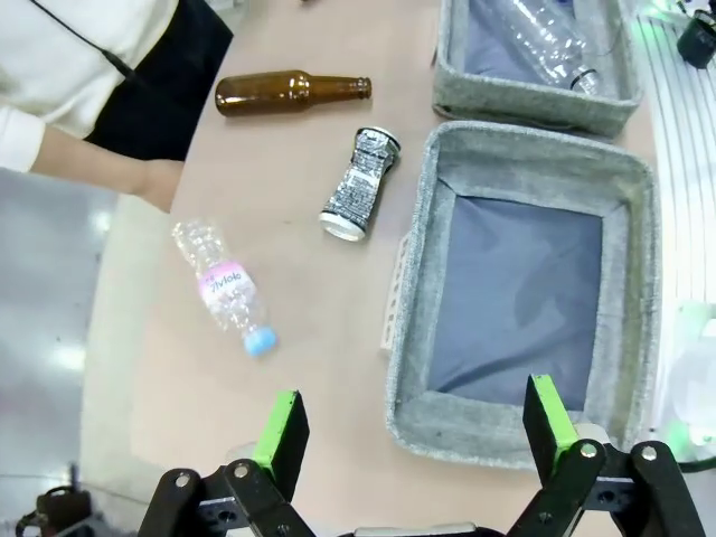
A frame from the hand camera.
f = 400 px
Distance of the patterned can near 358,184 from the lens?

roughly 38.9 centimeters

Give me the range from the camera to the spot at 636,482.

roughly 8.1 centimeters

is the spot at 407,192 further away than 20 centimeters from cam
Reply YES or NO.

YES

What distance separates the spot at 590,110 from the patterned can near 358,184?

roughly 24.9 centimeters

Report the depth value at the spot at 675,441.

roughly 42.5 centimeters

